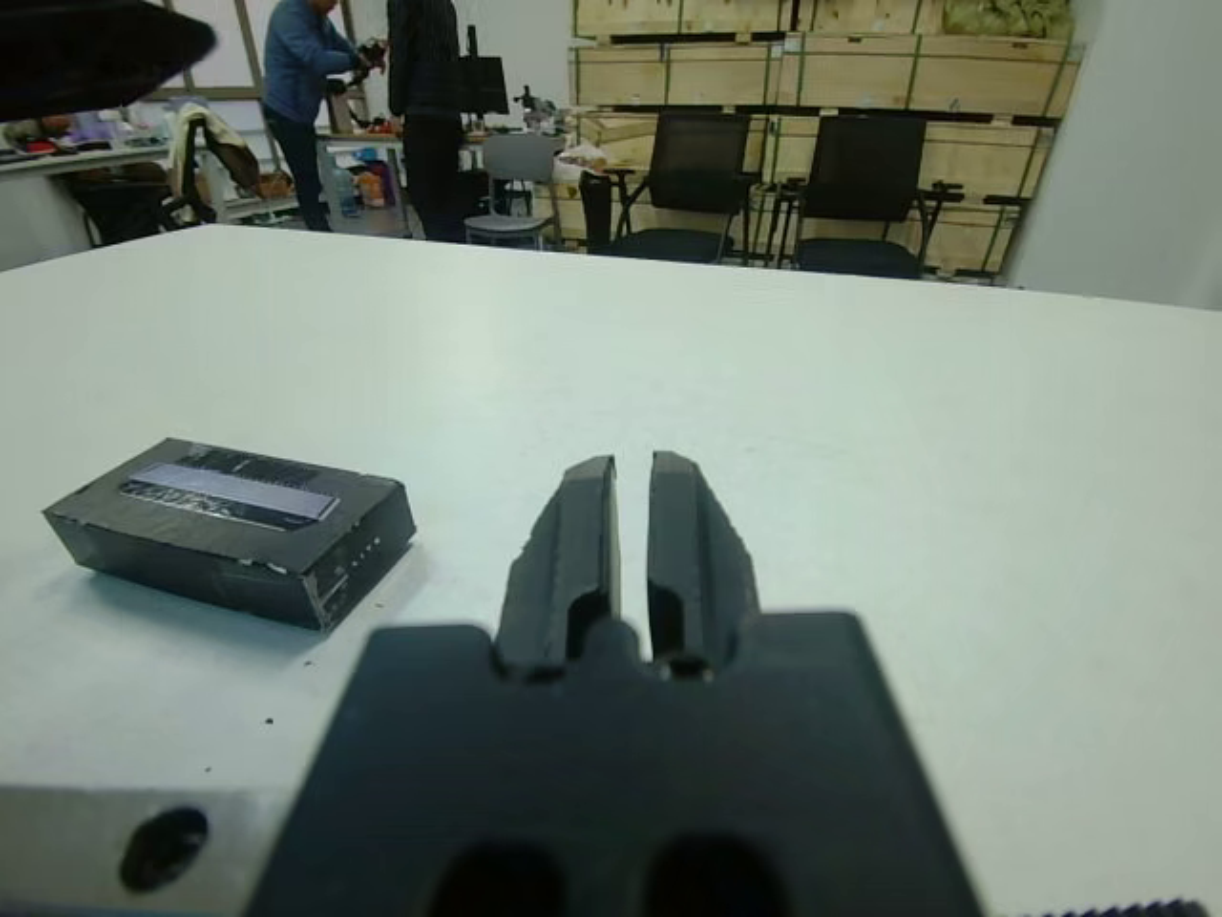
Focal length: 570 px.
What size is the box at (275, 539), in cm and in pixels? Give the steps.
True span ≈ 12.6 cm
Endpoints: (62, 500), (394, 562)
Span in pixels = √((394 - 62)² + (562 - 500)²) = 338 px
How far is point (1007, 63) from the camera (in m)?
1.974
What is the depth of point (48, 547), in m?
0.232
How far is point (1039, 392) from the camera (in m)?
0.377
